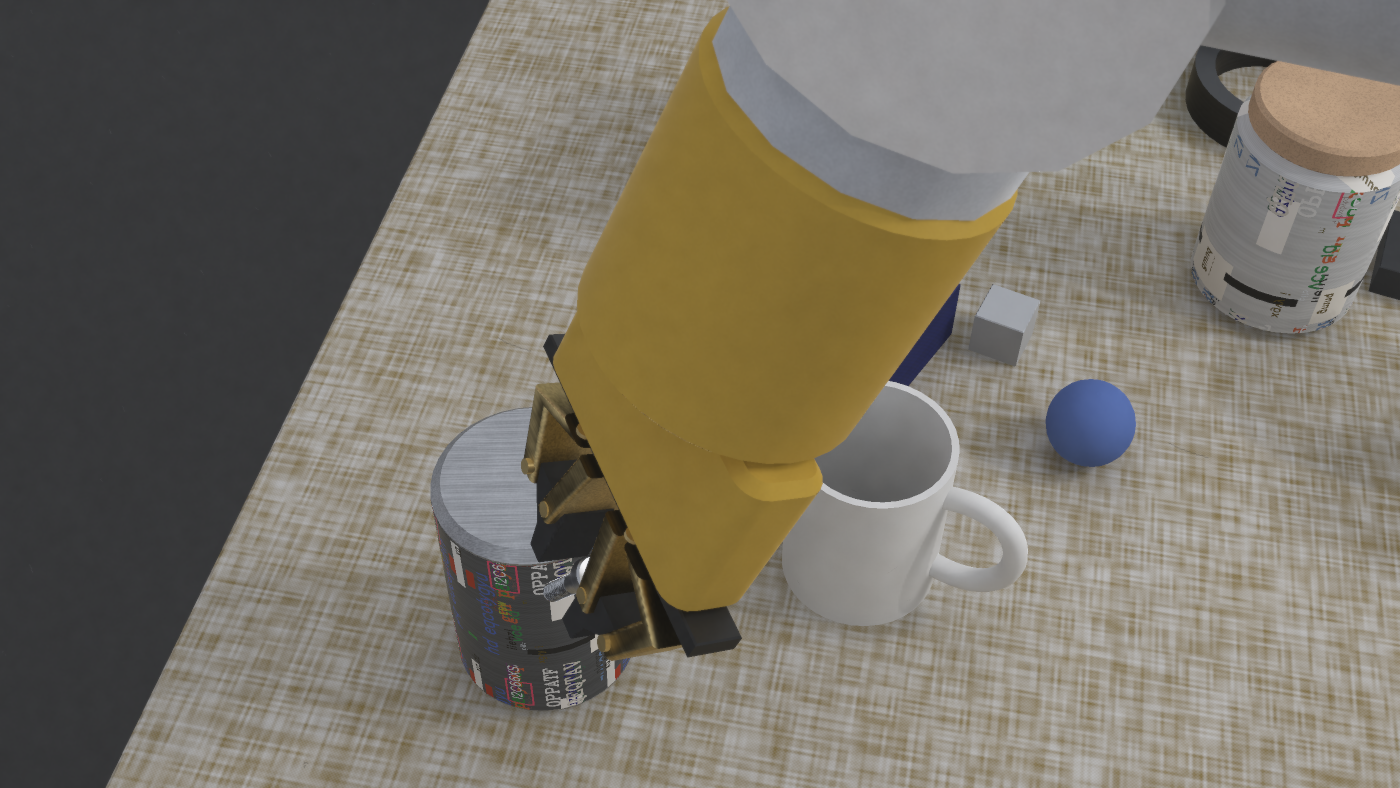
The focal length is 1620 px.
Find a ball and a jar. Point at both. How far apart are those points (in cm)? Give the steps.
Ball: pixel (1090, 423), depth ≈ 71.4 cm
Jar: pixel (1300, 199), depth ≈ 73.1 cm
Gap across the image ≈ 14.1 cm
Depth gap = 73.1 − 71.4 = 1.7 cm
Total distance = √(gap across the image² + depth gap²) = √(14.1² + 1.7²) = 14.2 cm
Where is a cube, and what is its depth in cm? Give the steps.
Location: (1003, 325)
Opposite edges: (992, 357), (1015, 292)
Size in the image = √((1015 − 992)² + (357 − 292)²) = 69 px
Real size ≈ 3.3 cm
Depth = focal length × real size ÷ size in the image = 1620 × 3.3 ÷ 69 = 77.5 cm
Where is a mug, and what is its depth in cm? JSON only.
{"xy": [896, 539], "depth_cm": 63.9}
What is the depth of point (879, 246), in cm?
31.7
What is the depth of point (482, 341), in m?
0.790
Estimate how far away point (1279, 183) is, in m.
0.733
